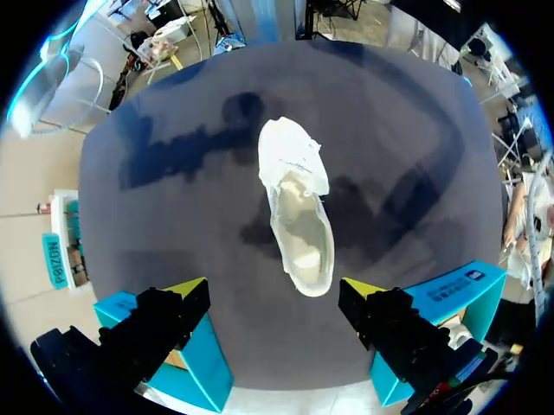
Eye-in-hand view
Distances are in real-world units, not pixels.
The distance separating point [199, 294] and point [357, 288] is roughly 0.090 meters.
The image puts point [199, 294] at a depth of 0.093 meters.
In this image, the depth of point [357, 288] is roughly 0.088 meters.
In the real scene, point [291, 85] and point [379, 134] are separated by 0.213 meters, point to point.
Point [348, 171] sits 0.319 meters from the camera.
